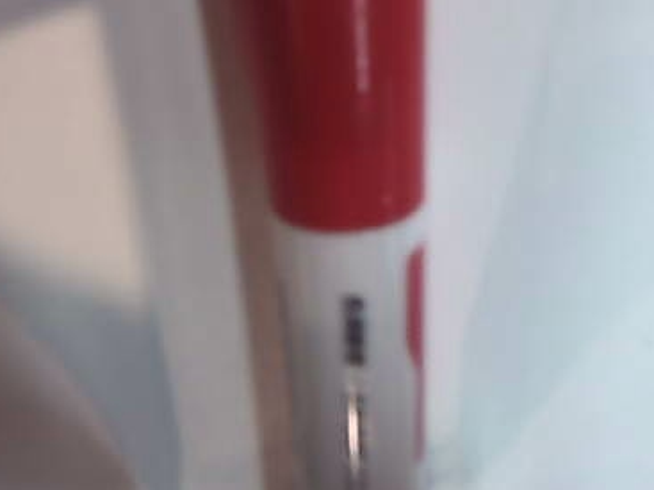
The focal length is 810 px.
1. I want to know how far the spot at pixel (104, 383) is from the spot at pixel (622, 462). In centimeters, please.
Roughly 7.1 centimeters
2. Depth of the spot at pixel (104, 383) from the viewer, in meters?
Roughly 0.105 meters
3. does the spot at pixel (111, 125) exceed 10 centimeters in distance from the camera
No
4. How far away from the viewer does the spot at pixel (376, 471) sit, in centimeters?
Roughly 9.5 centimeters
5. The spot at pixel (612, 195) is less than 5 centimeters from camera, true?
No
